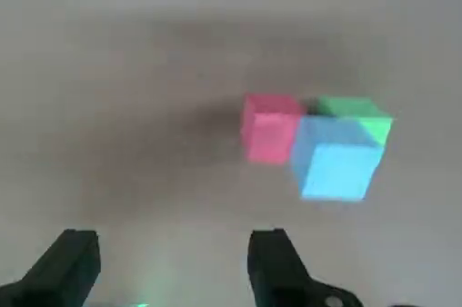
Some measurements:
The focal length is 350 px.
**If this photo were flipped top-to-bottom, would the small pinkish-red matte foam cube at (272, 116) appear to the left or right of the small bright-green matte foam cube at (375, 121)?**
left

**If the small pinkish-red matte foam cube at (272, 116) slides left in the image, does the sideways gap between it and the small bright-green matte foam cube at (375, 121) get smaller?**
no

